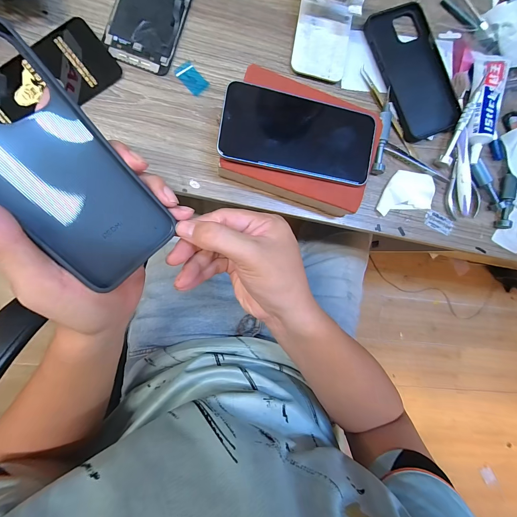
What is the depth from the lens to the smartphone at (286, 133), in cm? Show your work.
Edge pixels: (220, 118), (372, 149)
True size across the line of sight ≈ 16.1 cm
Size in the image = √((372 - 220)² + (149 - 118)²) = 155 px
Focal length ≈ 270 px
Distance = focal length × true size / size in the image = 270 × 16.1 / 155 = 28.0 cm
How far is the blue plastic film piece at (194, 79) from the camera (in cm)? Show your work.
Edge pixels: (179, 65), (203, 92)
True size across the line of sight ≈ 4.1 cm
Size in the image = √((203 - 179)² + (92 - 65)²) = 36 px
Distance = focal length × true size / size in the image = 270 × 4.1 / 36 = 30.8 cm
